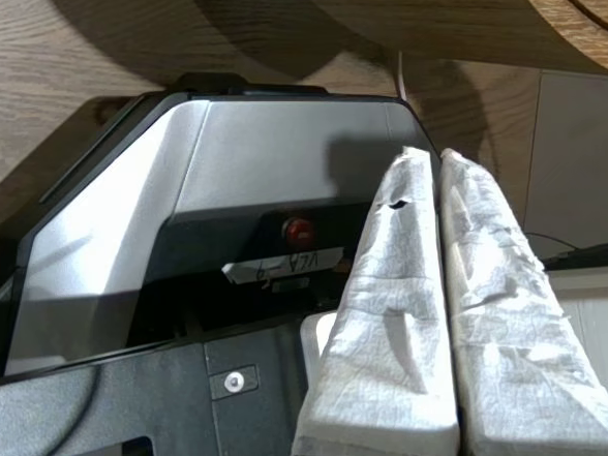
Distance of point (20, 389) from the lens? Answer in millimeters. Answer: Around 347 millimeters.
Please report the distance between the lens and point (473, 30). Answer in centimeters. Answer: Roughly 31.0 centimeters.
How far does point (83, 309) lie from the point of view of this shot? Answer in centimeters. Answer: The camera is 59.0 centimeters from point (83, 309).
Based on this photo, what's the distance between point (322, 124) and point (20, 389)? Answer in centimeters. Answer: ~39.8 centimeters
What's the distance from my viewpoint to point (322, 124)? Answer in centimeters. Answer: Roughly 66.5 centimeters.
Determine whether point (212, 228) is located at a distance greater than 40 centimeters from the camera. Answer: yes
